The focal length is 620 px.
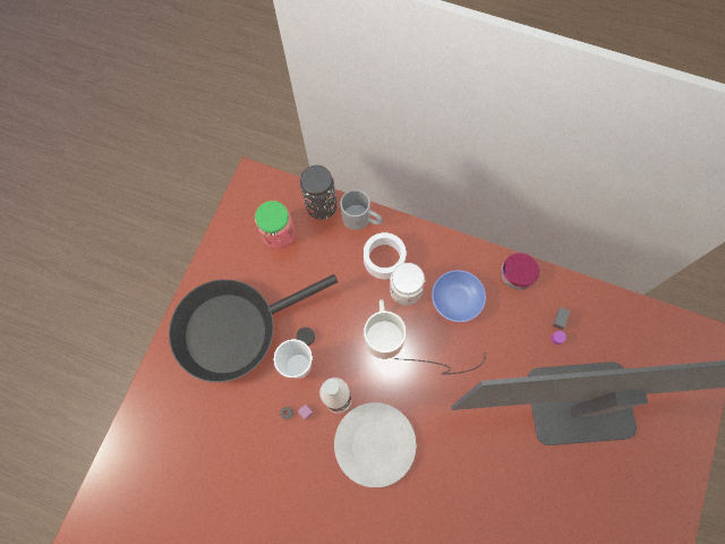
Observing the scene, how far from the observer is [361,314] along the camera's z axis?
1450mm

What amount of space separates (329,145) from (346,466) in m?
1.105

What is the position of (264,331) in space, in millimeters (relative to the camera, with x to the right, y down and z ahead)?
(-229, 139, 1439)

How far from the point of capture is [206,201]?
236.0 centimetres

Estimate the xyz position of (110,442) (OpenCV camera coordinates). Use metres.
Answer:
(-0.562, 0.380, 1.373)

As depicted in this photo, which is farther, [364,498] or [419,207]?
[419,207]

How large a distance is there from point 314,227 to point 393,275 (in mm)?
266

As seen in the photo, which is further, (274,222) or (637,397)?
(274,222)

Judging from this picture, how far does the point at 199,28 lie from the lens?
2.604m

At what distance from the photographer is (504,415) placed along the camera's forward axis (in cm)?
137.3

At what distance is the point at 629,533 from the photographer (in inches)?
50.96

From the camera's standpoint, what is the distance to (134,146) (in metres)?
2.439

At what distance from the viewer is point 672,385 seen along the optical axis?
110.8cm

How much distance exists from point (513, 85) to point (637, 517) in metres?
0.984

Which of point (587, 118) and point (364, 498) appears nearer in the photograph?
point (364, 498)

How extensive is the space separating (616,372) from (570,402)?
1.718 ft

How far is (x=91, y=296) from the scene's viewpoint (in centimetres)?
225.4

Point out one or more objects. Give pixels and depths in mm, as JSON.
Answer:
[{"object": "mug", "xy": [357, 206], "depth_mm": 1530}, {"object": "monitor", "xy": [593, 385], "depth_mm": 995}]
